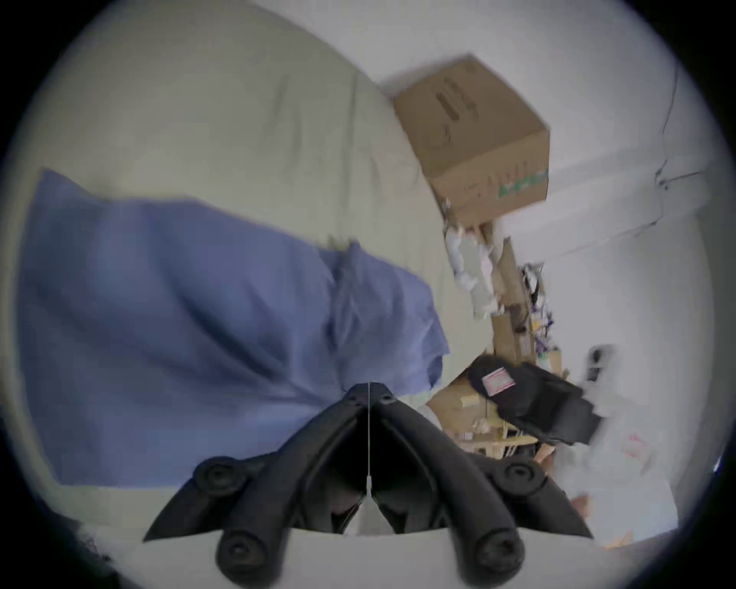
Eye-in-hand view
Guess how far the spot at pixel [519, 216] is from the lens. 79.1 inches
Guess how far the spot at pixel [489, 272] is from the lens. 31.9 inches
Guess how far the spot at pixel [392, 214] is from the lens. 13.8 inches
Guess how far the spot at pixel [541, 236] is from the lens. 82.6 inches
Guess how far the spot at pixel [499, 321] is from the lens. 52.6 inches
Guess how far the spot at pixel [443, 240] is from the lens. 23.1 inches
